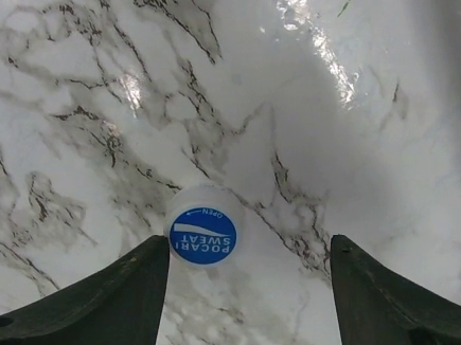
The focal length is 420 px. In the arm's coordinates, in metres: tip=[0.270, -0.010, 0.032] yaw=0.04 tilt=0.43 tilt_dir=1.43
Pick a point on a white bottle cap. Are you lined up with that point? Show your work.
White bottle cap: pixel (204, 219)
Where the gripper would land: (245, 226)
Gap right in the image: about -0.015 m
Gap up in the image: about 0.010 m
Image right, in the arm's axes = (cos(yaw), sin(yaw)) = (cos(0.04), sin(0.04)) = (0.999, 0.040)
Image up, in the arm's axes = (-sin(yaw), cos(yaw)) = (-0.040, 0.999)
Move = gap right * image right + gap up * image up = -0.015 * (0.999, 0.040) + 0.010 * (-0.040, 0.999) = (-0.015, 0.009) m
New position = tip + move = (0.270, -0.010) + (-0.015, 0.009) = (0.255, -0.001) m
Length of the move = sqrt((-0.015)^2 + 0.009^2) = 0.017 m
Lined up (within 0.02 m)? 0.017 < 0.02, so yes
